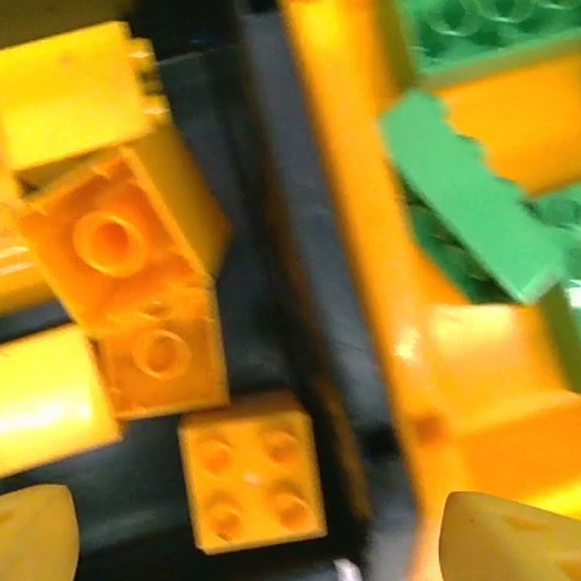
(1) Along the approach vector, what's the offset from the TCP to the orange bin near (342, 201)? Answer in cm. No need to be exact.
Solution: Depth-wise, along the approach, the orange bin near (342, 201) lies in front of the fingers by 4 cm.
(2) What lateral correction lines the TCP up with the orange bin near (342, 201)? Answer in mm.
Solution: The left/right displacement of the orange bin near (342, 201) relative to the tool tip is 16 mm to the right.
